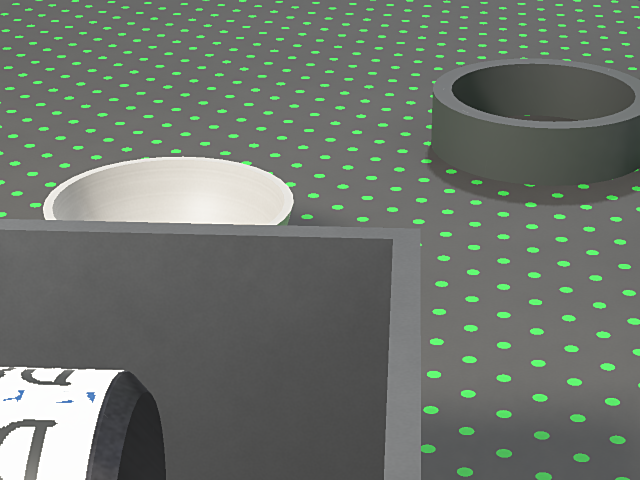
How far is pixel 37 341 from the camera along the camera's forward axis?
372mm

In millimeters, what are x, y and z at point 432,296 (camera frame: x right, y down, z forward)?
(38, 19, 495)

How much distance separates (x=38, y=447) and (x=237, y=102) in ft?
1.374

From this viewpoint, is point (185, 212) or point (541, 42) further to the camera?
point (541, 42)

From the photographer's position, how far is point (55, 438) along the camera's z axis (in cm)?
27.3

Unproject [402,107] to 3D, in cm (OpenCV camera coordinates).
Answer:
(3.7, -6.0, 67.1)

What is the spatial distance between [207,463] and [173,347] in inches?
1.37

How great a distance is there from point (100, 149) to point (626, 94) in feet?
0.733

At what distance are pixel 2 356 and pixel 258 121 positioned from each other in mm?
296

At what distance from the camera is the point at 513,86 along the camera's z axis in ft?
2.147

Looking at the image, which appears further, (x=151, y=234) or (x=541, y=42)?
(x=541, y=42)

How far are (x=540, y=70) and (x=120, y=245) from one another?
33.5 centimetres

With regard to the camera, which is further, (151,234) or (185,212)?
(185,212)

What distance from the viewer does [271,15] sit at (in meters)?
0.811

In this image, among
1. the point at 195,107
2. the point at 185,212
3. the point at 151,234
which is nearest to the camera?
the point at 151,234

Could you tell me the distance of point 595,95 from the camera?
0.645 metres

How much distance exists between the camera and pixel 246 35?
0.776 meters

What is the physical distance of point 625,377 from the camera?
445mm

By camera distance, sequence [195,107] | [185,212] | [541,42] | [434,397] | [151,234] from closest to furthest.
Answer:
1. [151,234]
2. [434,397]
3. [185,212]
4. [195,107]
5. [541,42]

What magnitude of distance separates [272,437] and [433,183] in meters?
0.227

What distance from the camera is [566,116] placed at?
2.155 ft

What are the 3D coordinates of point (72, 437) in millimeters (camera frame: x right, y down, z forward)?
(-46, 36, 273)

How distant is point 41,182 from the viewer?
0.588 meters
